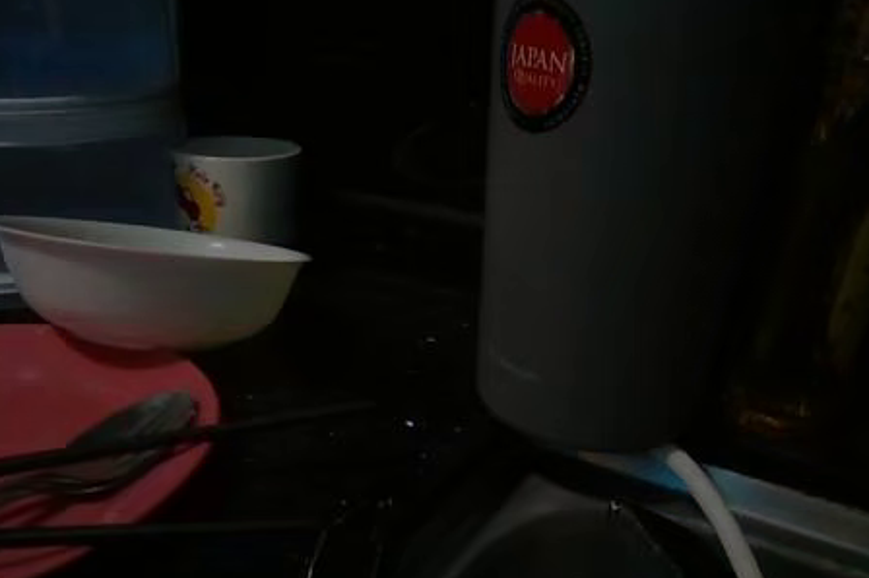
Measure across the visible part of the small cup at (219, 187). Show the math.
Actual size ≈ 7.5 cm
Opposite edges: (175, 184), (295, 193)
Size in the image = √((295 - 175)² + (193 - 184)²) = 120 px
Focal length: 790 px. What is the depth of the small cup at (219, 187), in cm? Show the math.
Depth = focal length × actual size / size in the image = 790 × 7.5 / 120 = 49.4 cm
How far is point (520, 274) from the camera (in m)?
0.330
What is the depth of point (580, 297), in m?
0.318
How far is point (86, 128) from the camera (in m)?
0.445
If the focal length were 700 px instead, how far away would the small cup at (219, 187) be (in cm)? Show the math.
Depth = focal length × actual size / size in the image = 700 × 7.5 / 120 = 43.8 cm
